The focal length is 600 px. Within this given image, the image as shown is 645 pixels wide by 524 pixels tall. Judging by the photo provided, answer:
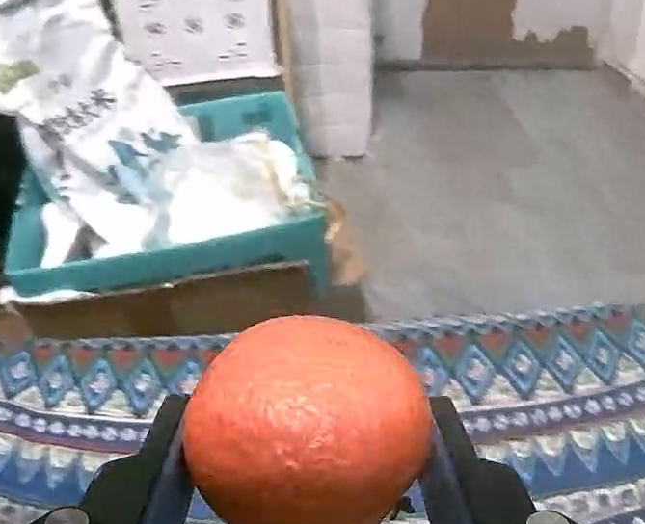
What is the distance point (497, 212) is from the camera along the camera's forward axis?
3.872ft

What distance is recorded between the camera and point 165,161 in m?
0.611

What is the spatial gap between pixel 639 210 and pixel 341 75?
0.709 meters

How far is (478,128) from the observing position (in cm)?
142.8

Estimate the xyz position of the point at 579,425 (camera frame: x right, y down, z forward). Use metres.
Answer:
(0.191, 0.120, 0.400)

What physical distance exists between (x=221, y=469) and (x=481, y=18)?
1.739 m

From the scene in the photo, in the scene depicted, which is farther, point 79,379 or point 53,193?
point 53,193

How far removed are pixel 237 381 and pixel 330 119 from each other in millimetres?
1209

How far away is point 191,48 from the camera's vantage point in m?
0.758

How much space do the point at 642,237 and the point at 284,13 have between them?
0.844 m

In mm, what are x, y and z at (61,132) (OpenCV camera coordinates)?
(-278, -139, 581)

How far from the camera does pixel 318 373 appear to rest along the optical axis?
9.2 cm

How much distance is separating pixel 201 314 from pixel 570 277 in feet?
2.317

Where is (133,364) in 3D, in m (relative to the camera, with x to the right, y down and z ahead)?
(-0.146, 0.079, 0.439)

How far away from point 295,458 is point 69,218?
650 mm

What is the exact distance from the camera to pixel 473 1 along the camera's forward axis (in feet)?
5.089

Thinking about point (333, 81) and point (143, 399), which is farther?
point (333, 81)

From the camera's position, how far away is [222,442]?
0.090 m

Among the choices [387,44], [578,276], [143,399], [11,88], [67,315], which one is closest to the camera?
[143,399]

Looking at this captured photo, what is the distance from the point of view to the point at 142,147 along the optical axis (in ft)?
2.166

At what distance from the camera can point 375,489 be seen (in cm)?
8.7

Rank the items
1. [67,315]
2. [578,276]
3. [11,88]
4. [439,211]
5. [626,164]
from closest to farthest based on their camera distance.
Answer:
[11,88]
[67,315]
[578,276]
[439,211]
[626,164]
